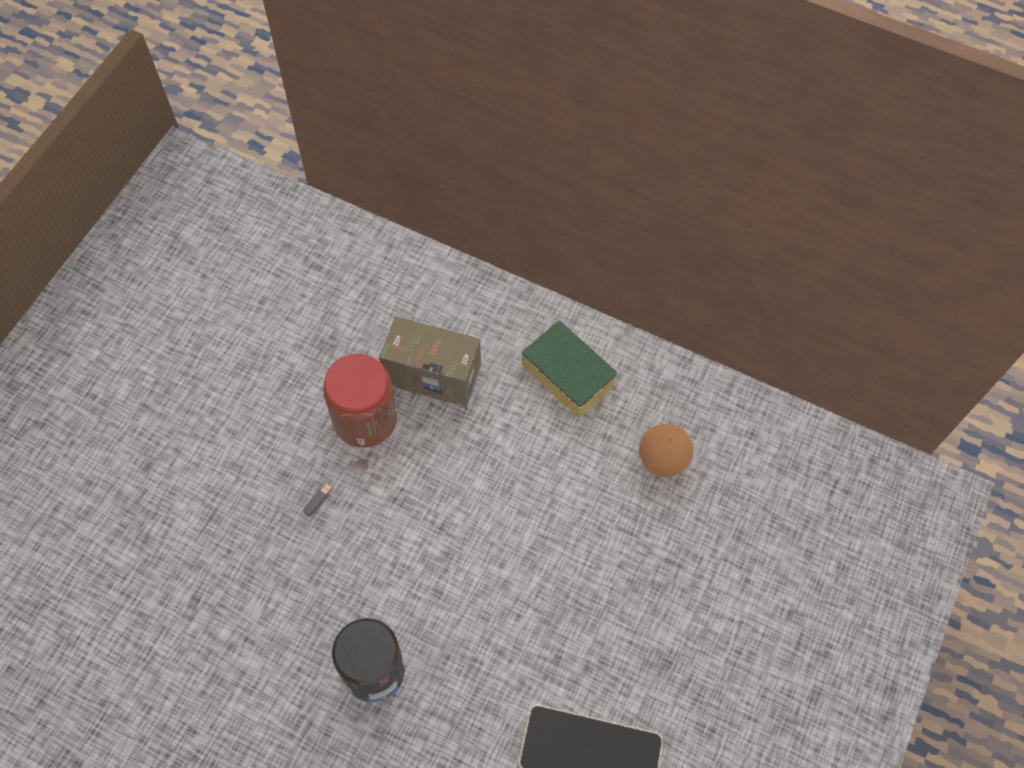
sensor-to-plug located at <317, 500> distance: 1.44 m
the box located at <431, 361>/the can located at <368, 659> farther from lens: the box
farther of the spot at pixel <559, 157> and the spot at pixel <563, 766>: the spot at pixel <559, 157>
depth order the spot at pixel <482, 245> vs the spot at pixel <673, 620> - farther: the spot at pixel <482, 245>
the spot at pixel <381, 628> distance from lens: 1.27 m
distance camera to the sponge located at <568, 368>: 1.50 m
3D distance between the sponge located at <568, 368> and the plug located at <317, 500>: 0.36 m
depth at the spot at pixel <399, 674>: 1.31 m
